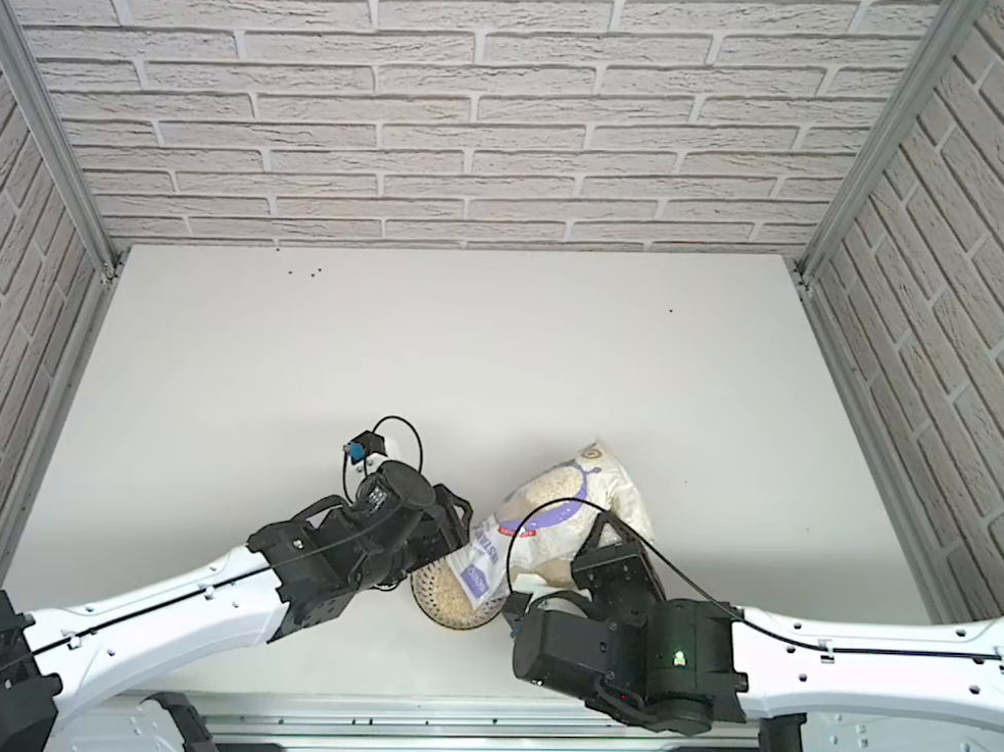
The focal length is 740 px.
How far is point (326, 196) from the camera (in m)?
1.16
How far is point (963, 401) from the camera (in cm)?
91.4
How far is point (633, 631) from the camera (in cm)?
58.3
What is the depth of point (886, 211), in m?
1.08
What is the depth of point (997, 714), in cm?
43.6
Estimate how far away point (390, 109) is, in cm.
104.2
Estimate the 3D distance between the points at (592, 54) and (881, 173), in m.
0.48
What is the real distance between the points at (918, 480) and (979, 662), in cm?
65.2
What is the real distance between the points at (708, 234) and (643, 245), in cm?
10.5
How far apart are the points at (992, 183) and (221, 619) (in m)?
0.97
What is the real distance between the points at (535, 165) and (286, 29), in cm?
40.8
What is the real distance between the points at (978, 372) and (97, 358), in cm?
118.4
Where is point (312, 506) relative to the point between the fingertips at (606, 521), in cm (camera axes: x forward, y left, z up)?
-10.7, 28.6, 4.1
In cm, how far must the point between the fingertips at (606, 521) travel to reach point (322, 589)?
32.3
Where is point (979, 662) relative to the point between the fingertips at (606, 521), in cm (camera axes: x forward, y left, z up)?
-31.1, -15.0, -0.6
